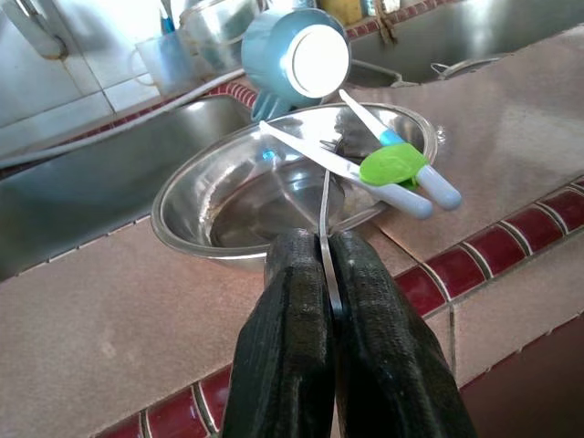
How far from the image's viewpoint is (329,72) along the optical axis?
30.0 cm

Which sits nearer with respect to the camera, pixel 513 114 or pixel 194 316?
pixel 194 316

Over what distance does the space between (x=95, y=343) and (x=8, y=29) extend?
1.714ft

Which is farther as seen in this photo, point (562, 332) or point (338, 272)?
point (562, 332)

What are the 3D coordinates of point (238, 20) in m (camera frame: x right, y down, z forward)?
(-0.075, -0.260, 0.477)

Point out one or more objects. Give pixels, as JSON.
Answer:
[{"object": "thin metal utensil handle", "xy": [324, 215]}]

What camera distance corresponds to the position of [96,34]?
0.514 m

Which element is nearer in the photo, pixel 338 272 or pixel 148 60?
pixel 338 272

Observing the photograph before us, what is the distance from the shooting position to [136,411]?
129 millimetres

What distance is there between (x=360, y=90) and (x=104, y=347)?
11.12 inches

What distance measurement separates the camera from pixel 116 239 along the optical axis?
9.22 inches

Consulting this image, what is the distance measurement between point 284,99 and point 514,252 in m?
0.224

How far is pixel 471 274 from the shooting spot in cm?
14.3

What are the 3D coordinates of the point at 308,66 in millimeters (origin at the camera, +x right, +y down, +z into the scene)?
(10, -122, 293)

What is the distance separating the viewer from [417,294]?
139 millimetres

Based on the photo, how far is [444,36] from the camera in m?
0.626

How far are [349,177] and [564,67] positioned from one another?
0.207m

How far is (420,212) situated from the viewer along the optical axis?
117 mm
